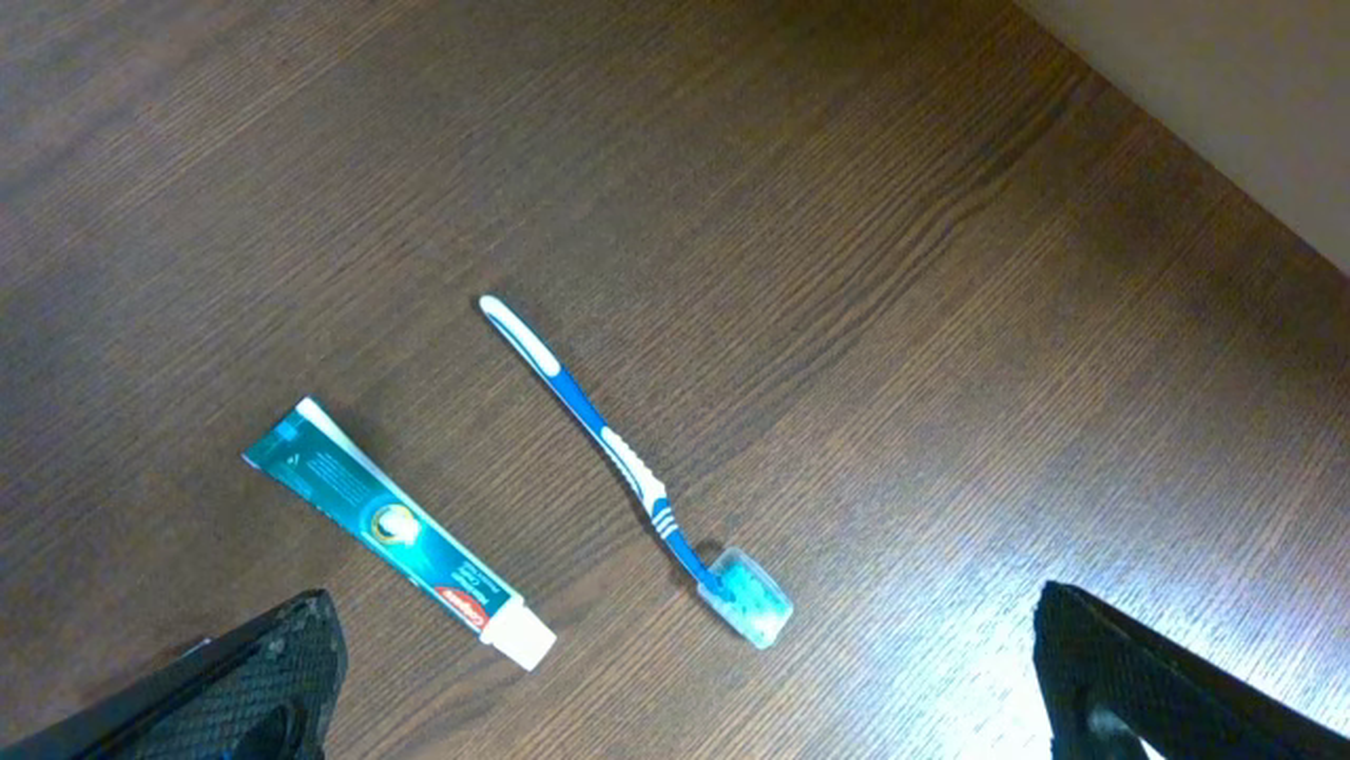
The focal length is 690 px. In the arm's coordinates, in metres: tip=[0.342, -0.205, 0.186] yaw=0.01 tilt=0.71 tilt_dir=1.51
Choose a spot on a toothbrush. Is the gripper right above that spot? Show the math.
Toothbrush: pixel (644, 476)
Where the gripper would land: (642, 591)
Offset right in the picture ≈ -0.001 m
Offset up in the picture ≈ 0.046 m
Picture right, in the arm's axes = (cos(yaw), sin(yaw)) = (cos(0.01), sin(0.01)) = (1.000, 0.010)
Picture up, in the arm's axes = (-sin(yaw), cos(yaw)) = (-0.010, 1.000)
Move = offset right * picture right + offset up * picture up = -0.001 * (1.000, 0.010) + 0.046 * (-0.010, 1.000) = (-0.001, 0.046) m
New position = tip + move = (0.342, -0.205) + (-0.001, 0.046) = (0.341, -0.159) m
Distance to move = sqrt((-0.001)^2 + 0.046^2) = 0.046 m
Lined up (within 0.02 m)? 0.046 >= 0.02, so no
